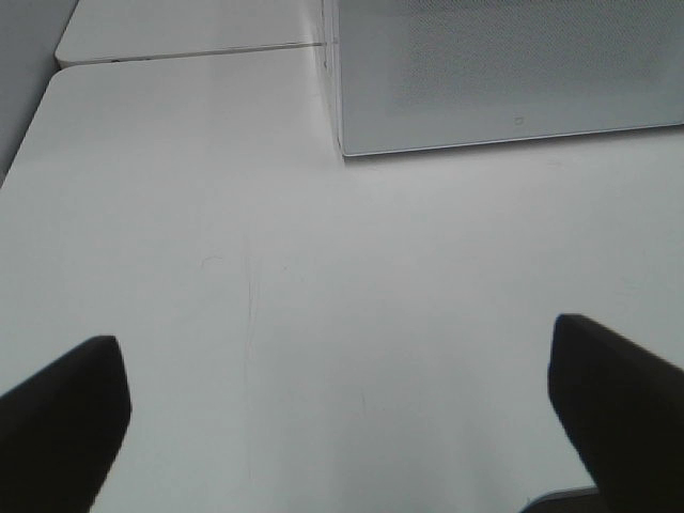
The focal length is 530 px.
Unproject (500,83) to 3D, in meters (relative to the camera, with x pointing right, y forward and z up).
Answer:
(0.145, 0.478, 0.135)

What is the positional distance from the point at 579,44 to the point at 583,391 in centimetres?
42.8

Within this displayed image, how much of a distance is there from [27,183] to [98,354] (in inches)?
20.28

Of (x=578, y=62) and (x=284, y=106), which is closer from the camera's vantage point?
(x=578, y=62)

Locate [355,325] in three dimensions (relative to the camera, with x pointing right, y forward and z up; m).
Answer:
(0.012, 0.412, -0.072)

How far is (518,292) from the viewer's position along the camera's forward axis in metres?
0.425

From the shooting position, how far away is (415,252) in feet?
1.500

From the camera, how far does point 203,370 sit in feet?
1.288

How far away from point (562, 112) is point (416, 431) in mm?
335

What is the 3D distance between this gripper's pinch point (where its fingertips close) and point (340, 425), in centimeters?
25.9

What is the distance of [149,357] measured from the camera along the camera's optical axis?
1.319 feet

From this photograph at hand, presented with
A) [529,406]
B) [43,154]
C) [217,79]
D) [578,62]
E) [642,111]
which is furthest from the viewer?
[217,79]

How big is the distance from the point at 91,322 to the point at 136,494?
14.7cm

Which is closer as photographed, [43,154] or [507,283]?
[507,283]

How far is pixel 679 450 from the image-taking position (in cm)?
8.1

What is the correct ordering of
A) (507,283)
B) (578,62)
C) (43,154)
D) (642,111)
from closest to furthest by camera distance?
1. (507,283)
2. (578,62)
3. (642,111)
4. (43,154)

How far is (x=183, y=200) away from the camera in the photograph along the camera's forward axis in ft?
1.686

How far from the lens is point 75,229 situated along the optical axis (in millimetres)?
496

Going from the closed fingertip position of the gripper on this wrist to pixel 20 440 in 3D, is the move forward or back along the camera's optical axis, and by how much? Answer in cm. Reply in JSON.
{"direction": "back", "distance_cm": 3.7}

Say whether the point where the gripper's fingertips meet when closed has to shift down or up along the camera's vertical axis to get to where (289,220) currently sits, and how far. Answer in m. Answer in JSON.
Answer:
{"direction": "up", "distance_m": 0.043}

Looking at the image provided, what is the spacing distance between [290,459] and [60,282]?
25.5 centimetres

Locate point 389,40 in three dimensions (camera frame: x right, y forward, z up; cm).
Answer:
(4.0, 43.1, 15.7)

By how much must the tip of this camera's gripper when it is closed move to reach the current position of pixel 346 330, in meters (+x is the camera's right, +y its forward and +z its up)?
(0.005, 0.288, -0.044)

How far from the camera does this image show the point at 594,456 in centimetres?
10.6

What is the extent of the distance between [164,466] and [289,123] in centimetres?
37.0

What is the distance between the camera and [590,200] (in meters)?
0.487

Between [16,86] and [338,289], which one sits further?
[16,86]
